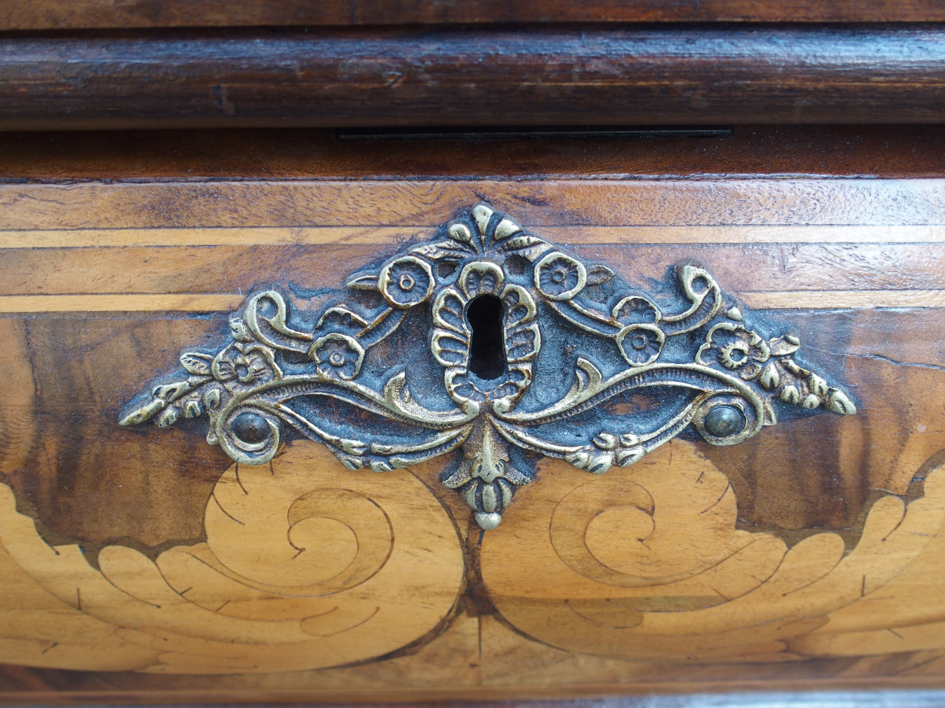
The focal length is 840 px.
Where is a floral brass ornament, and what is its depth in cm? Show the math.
Pixel: (505, 408)
Edges: (120, 419), (834, 385)
Size in the image = sqrt((834 - 120)^2 + (419 - 385)^2) = 715 px
True size: about 10.9 cm
Depth = focal length * true size / size in the image = 840 * 10.9 / 715 = 12.8 cm
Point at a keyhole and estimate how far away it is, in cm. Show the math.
Pixel: (487, 337)
Edges: (485, 295), (489, 380)
Size in the image = sqrt((489 - 485)^2 + (380 - 295)^2) = 85 px
True size: about 1.4 cm
Depth = focal length * true size / size in the image = 840 * 1.4 / 85 = 13.8 cm
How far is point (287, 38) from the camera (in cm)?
11.2
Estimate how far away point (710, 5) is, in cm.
11.2
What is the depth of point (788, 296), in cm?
12.8
